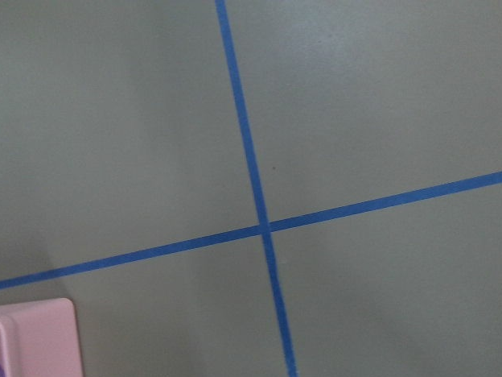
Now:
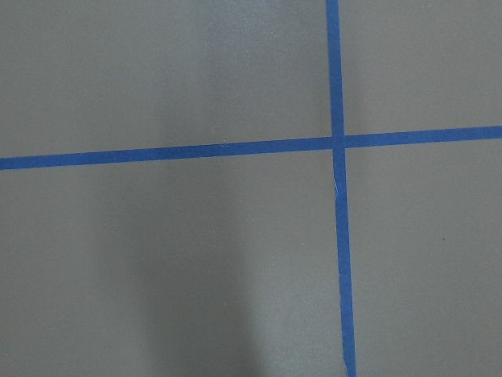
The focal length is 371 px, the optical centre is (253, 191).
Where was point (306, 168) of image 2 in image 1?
out of view
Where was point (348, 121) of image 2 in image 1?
out of view
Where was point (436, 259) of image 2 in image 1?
out of view
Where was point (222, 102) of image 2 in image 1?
out of view
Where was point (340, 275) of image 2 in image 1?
out of view
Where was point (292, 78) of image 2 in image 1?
out of view
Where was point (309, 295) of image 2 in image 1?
out of view
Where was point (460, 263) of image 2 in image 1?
out of view
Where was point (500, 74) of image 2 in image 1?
out of view
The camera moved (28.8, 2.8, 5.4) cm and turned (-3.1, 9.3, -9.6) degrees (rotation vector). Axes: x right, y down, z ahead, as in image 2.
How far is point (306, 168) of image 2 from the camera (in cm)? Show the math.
In image 1: out of view, so can't triangulate
Estimated depth ≈ 30.7 cm
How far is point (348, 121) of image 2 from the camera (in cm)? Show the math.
In image 1: out of view, so can't triangulate
Estimated depth ≈ 30.4 cm
